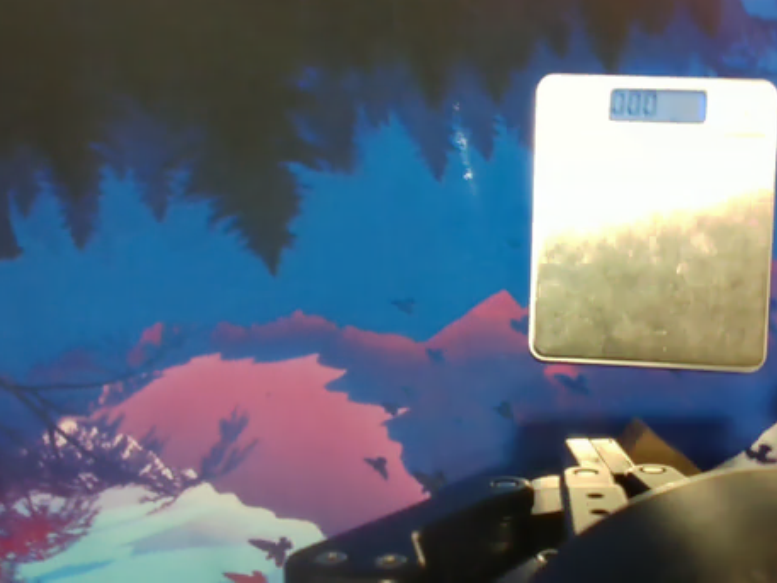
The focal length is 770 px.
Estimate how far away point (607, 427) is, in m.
0.35
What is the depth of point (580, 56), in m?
0.35
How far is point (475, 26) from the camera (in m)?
0.35
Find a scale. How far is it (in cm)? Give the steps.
Location: (653, 143)
Edges: (647, 364), (658, 77)
Size in pixels = √((658 − 647)² + (364 − 77)²) = 287 px
True size ≈ 12.8 cm
Depth = focal length × true size ÷ size in pixels = 770 × 12.8 ÷ 287 = 34.3 cm
